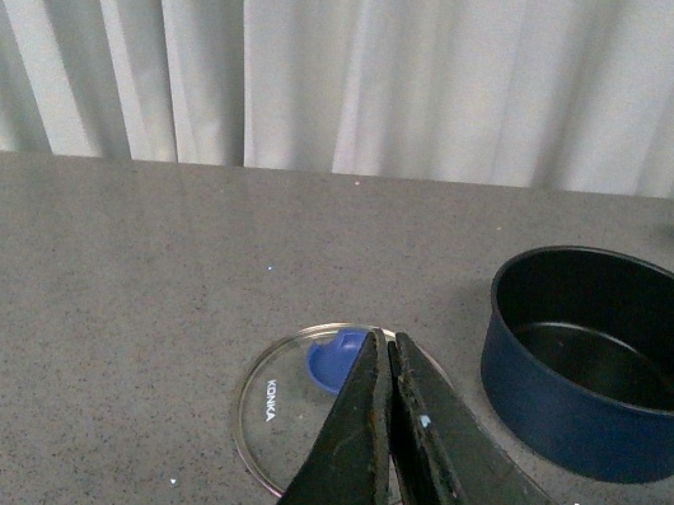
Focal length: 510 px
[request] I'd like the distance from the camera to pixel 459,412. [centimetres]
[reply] 7.5 cm.
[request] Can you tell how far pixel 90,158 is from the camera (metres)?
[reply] 0.772 m.
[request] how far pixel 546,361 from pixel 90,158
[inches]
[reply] 27.3 in.
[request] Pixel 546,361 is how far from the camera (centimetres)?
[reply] 42.7 cm.
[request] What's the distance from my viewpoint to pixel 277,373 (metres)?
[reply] 0.411 m.
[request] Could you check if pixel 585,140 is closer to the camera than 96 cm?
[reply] Yes.
